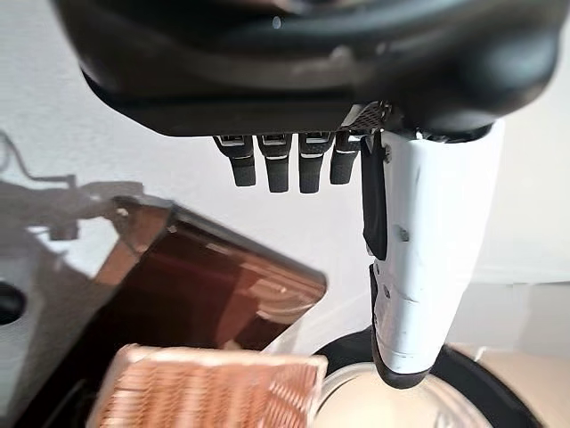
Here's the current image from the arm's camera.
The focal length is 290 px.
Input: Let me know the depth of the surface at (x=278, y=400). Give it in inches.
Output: about 14 inches
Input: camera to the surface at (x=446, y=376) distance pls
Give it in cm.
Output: about 47 centimeters
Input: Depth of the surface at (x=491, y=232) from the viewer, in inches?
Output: about 63 inches
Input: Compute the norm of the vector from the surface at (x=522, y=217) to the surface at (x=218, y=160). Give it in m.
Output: about 1.57 meters
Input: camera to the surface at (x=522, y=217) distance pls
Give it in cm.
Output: about 149 centimeters
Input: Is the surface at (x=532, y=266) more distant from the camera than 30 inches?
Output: yes
